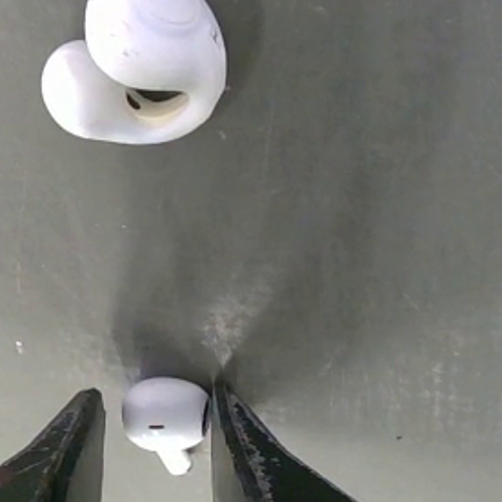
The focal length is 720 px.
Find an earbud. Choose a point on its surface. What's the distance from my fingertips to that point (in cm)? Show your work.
Where the fingertips would meet: pixel (158, 401), depth ≈ 14.9 cm
Earbud: pixel (142, 80), depth ≈ 9.3 cm
Ahead = object depth − fingertip depth = 9.3 − 14.9 = -5.6 cm
Right of the fingertips ≈ -0.1 cm
Down from the fingertips ≈ -4.9 cm
Distance = √(ahead² + right² + down²) = √((-5.6)² + (-0.1)² + (-4.9)²) = 7.4 cm
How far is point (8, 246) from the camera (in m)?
0.142
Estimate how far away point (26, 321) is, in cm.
15.6
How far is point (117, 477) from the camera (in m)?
0.185
